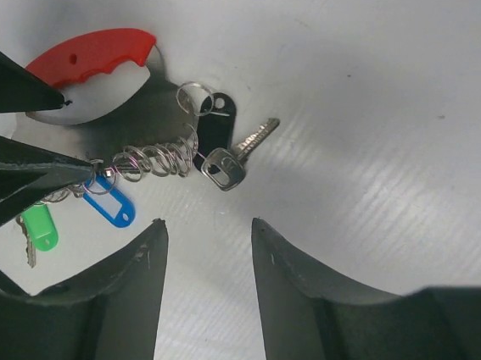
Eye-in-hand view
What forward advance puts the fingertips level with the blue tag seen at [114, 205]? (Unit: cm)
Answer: Around 5 cm.
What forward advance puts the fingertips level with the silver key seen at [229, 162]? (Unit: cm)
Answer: Around 6 cm.
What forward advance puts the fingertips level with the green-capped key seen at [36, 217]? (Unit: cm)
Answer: Around 6 cm.
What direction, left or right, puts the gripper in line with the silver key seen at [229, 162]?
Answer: Right.
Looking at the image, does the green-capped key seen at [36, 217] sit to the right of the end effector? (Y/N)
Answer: N.
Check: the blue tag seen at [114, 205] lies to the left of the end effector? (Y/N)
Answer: Y.
